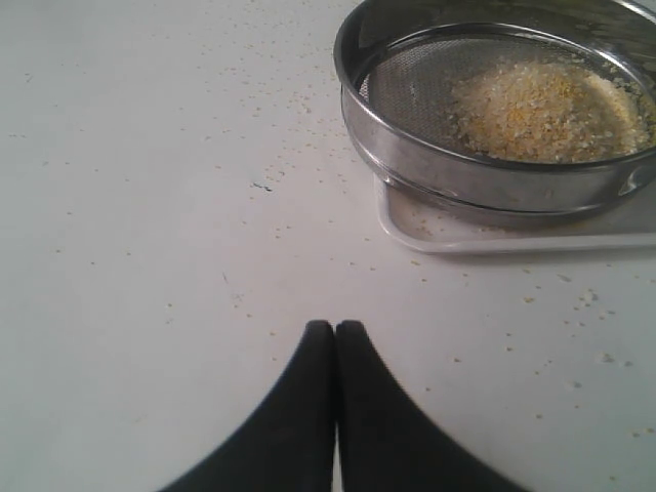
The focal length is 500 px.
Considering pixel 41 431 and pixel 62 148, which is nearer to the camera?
pixel 41 431

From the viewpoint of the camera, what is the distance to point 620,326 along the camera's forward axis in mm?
236

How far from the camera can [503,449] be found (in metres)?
0.20

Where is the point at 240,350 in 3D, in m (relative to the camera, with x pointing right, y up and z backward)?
(-0.041, -0.061, -0.244)

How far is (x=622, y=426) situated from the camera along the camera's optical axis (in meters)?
0.21

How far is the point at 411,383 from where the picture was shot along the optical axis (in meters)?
0.23

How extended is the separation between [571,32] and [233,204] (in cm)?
26.7

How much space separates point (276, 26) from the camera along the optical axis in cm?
45.2

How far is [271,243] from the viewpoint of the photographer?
0.29m

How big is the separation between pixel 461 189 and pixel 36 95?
1.158ft

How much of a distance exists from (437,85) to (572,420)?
23.1cm

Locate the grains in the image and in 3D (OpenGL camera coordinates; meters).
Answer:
(547,108), at (0.127, 0.066, -0.293)

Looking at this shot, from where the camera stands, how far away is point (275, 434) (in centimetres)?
7.2

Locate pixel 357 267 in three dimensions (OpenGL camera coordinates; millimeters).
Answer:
(17, -24, -271)

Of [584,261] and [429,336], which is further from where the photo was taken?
[584,261]

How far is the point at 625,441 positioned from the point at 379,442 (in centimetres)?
18.2

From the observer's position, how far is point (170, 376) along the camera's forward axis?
0.24 m

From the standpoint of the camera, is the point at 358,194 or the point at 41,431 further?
the point at 358,194
